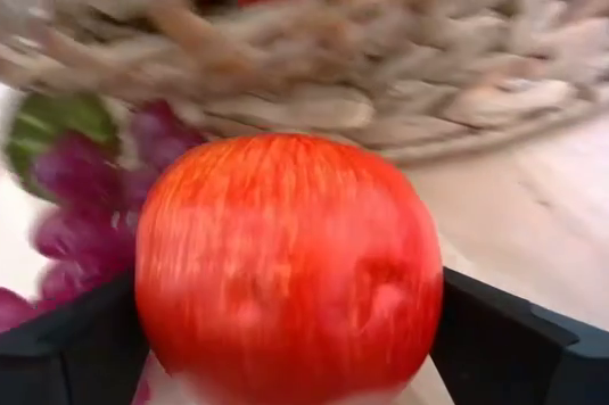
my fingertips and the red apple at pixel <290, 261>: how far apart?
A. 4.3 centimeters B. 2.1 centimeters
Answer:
A
